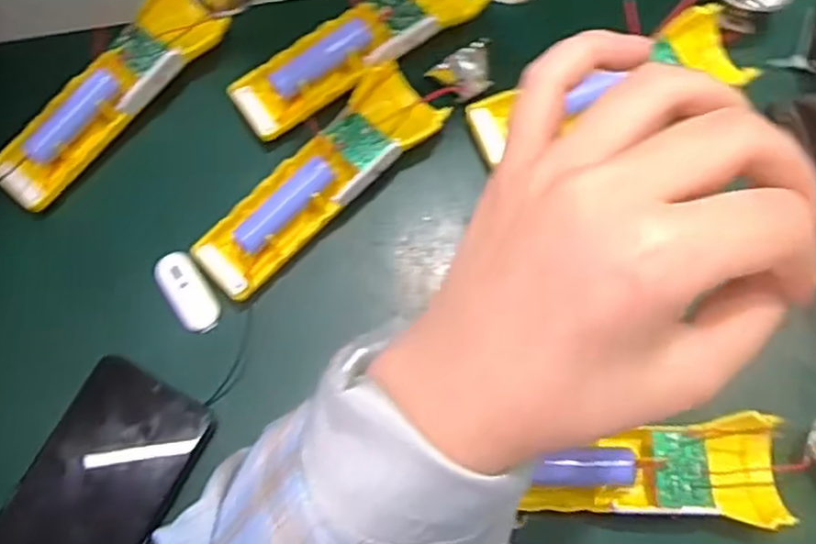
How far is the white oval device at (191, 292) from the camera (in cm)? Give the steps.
Endpoints: (163, 255), (210, 330)
Real span ≈ 5.0 cm
Span in the image = √((210 − 163)² + (330 − 255)²) = 89 px
Focal length ≈ 730 px
Depth = focal length × real span ÷ span in the image = 730 × 5.0 ÷ 89 = 41.0 cm
